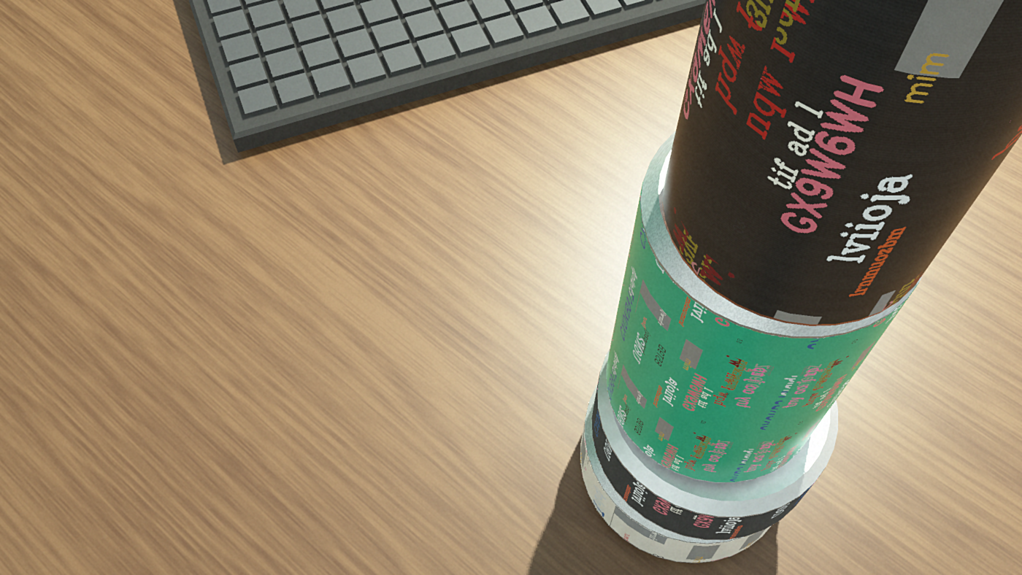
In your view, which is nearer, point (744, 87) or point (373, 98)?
point (744, 87)

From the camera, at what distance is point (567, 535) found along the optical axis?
0.379 meters

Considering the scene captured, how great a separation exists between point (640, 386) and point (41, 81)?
1.268 ft

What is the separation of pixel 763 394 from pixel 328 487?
204 mm

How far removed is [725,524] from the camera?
1.058 ft

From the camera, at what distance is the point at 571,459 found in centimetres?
39.5

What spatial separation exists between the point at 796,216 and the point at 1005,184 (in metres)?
0.342

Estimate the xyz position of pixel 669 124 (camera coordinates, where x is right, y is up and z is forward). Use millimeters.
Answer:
(82, 84, 490)

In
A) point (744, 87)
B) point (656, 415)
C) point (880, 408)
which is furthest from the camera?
point (880, 408)

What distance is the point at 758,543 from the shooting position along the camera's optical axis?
0.377 meters

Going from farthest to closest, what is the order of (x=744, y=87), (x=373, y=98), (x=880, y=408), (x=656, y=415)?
(x=373, y=98) → (x=880, y=408) → (x=656, y=415) → (x=744, y=87)

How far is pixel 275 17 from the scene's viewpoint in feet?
1.658

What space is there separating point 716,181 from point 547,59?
32.7 centimetres

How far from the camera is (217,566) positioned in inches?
14.65

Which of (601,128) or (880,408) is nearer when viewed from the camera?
(880,408)

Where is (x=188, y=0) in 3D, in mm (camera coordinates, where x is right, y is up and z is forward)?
(-176, 157, 519)

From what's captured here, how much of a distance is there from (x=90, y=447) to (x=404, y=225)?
0.554 feet

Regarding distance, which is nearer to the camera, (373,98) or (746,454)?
(746,454)

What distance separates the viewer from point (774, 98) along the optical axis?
168 mm

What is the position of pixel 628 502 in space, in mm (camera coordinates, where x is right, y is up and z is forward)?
(43, -78, 342)

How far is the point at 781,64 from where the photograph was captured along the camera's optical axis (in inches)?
6.37

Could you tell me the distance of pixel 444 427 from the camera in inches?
15.85

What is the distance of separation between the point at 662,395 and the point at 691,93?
109mm
